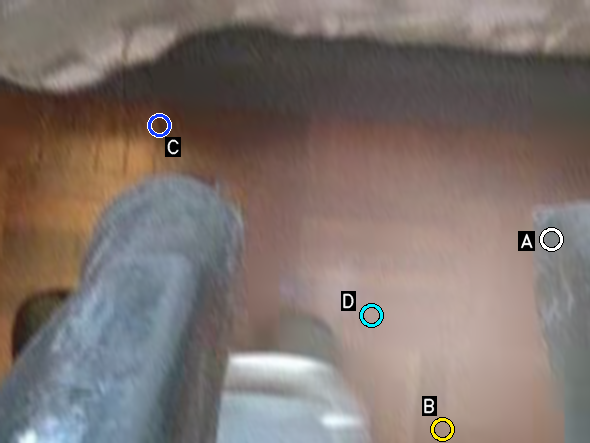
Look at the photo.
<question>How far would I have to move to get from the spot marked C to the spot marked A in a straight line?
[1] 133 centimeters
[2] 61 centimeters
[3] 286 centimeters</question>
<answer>[2] 61 centimeters</answer>
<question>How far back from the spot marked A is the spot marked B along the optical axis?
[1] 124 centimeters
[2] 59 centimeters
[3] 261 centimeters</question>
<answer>[2] 59 centimeters</answer>
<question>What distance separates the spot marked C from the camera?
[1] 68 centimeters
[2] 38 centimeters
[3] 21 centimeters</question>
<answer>[1] 68 centimeters</answer>
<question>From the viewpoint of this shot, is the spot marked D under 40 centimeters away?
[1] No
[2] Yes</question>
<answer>[1] No</answer>
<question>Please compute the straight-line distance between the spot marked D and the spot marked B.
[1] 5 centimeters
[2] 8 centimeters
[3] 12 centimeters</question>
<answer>[3] 12 centimeters</answer>
